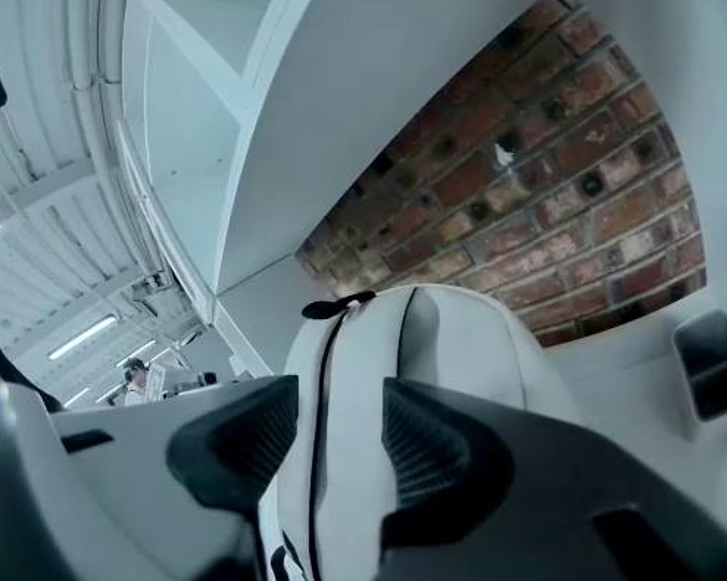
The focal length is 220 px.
### Is pixel x=192, y=113 less than 20 cm away from where the picture was taken? Write 1 for yes and 0 for no.
0

### Is pixel x=231, y=118 more remote from the camera than pixel x=186, y=116? Write 1 for yes and 0 for no.
1

### Say how much deeper pixel x=483, y=281 sits than pixel x=536, y=199.
About 12.4 cm.

### Depth order question: does pixel x=181, y=293 come after pixel x=506, y=209 going away from the camera? Write 1 for yes and 0 for no.
1

### How much is the distance from pixel x=483, y=281 to pixel x=506, y=209?
About 14.2 cm.

### Work out how far pixel x=192, y=113 is from pixel x=181, y=293.
About 394.4 cm.

